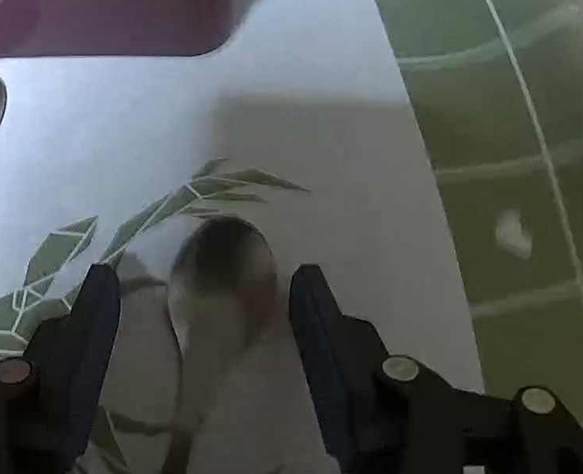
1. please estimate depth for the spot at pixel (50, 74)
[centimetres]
Roughly 14.8 centimetres
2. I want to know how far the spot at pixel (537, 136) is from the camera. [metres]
Roughly 0.161 metres
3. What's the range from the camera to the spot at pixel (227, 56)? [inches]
Roughly 6.4 inches
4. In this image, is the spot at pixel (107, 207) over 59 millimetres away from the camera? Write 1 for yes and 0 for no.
1
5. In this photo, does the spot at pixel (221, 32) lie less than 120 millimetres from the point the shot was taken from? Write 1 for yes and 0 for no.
0
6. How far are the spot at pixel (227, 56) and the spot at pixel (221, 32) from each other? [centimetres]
Roughly 1.0 centimetres
